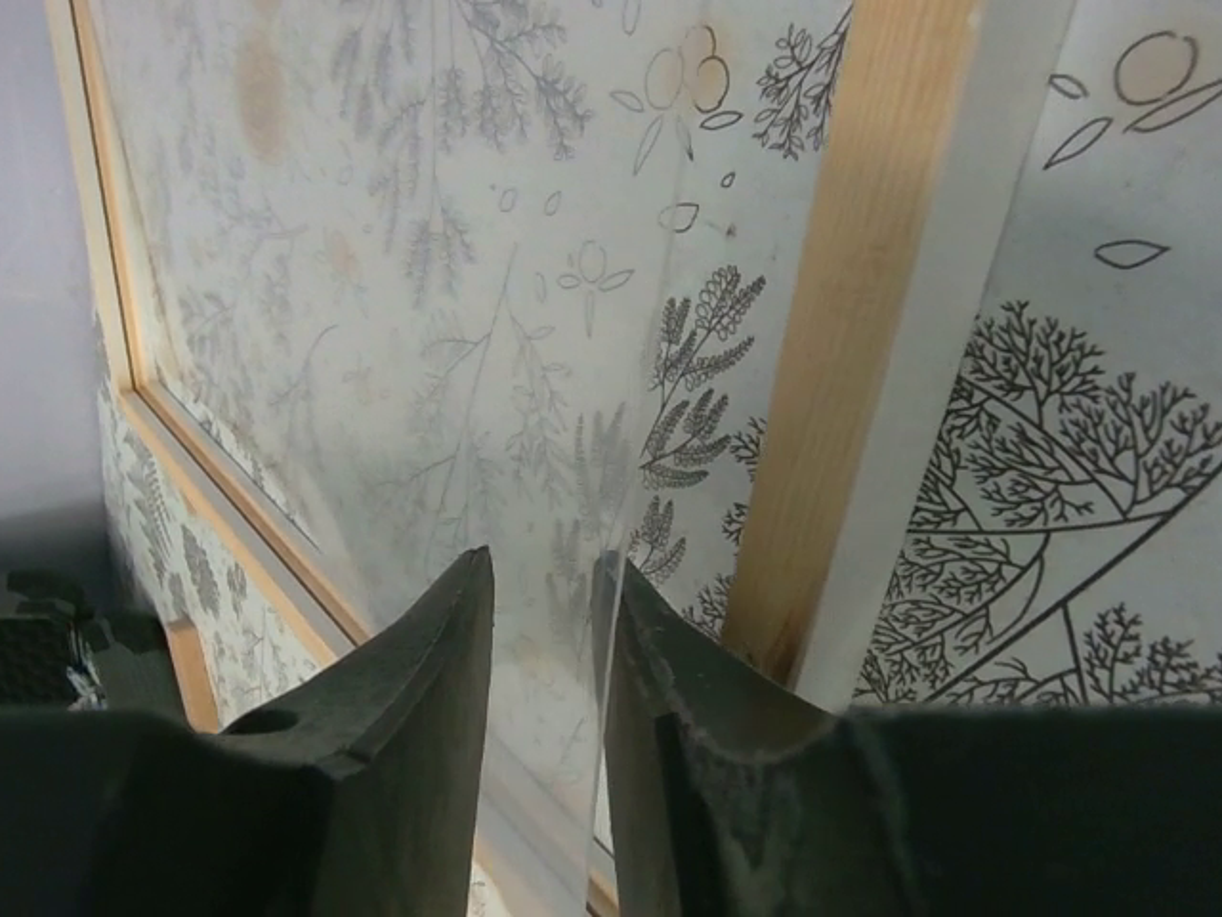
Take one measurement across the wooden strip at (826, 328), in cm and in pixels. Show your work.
Actual size ~ 1.4 cm
Edges: (789, 321), (890, 342)
Size in pixels = sqrt((890 - 789)**2 + (342 - 321)**2) = 103 px
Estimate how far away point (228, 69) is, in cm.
27.8
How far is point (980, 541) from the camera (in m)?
0.12
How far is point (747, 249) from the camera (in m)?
0.13
